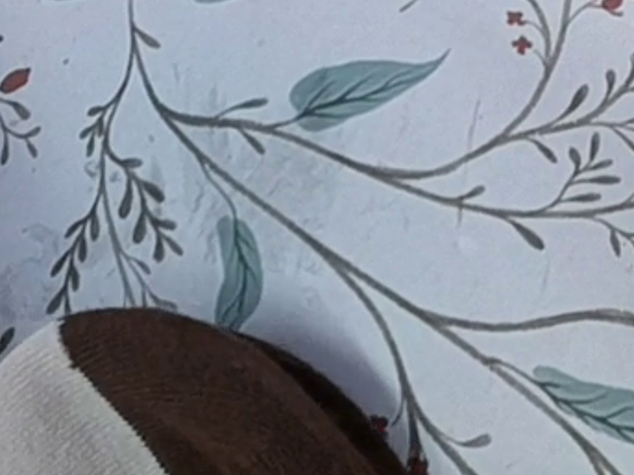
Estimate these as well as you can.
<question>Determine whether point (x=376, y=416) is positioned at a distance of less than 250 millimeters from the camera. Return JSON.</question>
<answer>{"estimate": true}</answer>
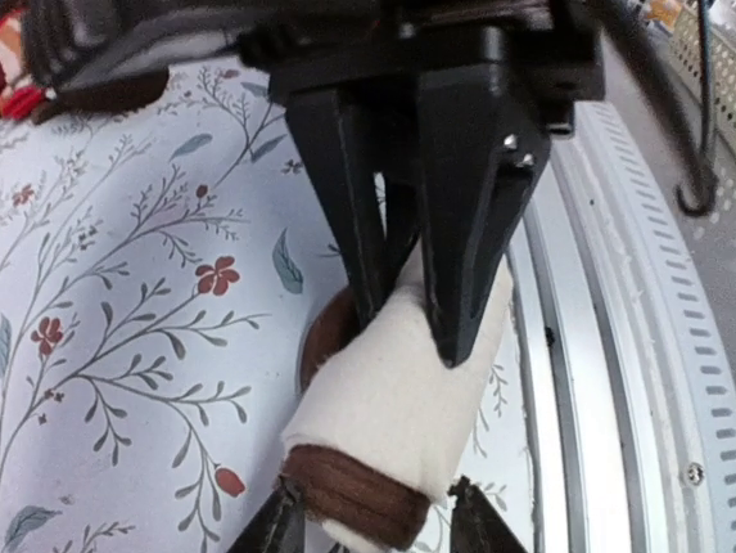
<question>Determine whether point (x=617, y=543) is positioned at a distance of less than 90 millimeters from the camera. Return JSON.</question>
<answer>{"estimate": false}</answer>
